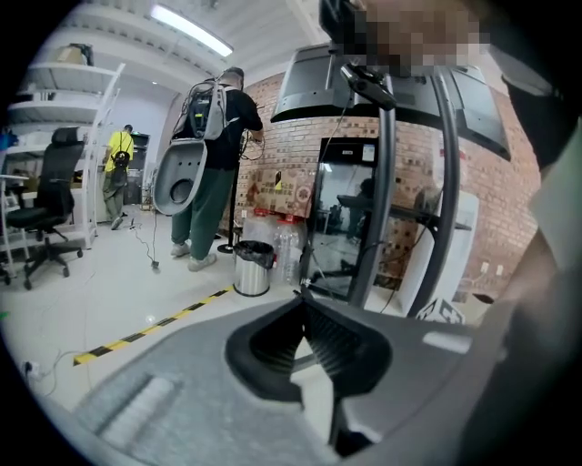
the metal bin located at 253,269 to the standing person located at 213,183 straight line (cm): 59.6
point 274,262 distance to camera (cm): 85.5
range to point 172,265 (cm): 83.7
the standing person located at 213,183 distance to camera (cm): 77.0
point 296,156 distance from lens (cm): 122.7
